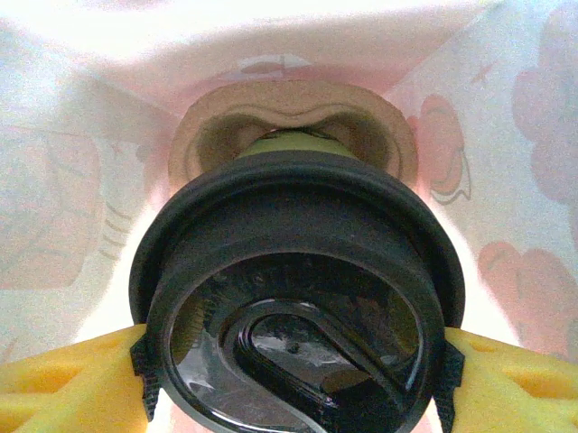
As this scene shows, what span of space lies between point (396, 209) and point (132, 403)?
0.073 m

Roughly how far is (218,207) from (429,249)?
0.051 m

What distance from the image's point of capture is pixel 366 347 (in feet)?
0.263

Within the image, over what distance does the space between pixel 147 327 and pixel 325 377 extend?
4.4 cm

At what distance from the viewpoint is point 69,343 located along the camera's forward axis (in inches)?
4.76

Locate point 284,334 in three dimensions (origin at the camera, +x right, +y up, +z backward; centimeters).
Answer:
(-0.1, -2.7, -8.1)

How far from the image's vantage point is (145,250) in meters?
0.083

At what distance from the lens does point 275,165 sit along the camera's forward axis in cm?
7.5

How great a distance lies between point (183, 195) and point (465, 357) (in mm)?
69

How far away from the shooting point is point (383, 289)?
75mm

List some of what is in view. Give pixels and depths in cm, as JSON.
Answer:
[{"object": "takeout coffee", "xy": [298, 271], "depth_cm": 7.4}]

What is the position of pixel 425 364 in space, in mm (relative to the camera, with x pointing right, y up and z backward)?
(31, -34, -79)

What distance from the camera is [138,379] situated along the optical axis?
0.262 feet

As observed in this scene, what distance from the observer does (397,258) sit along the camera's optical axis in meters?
0.070

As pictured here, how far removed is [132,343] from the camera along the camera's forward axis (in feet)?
0.257
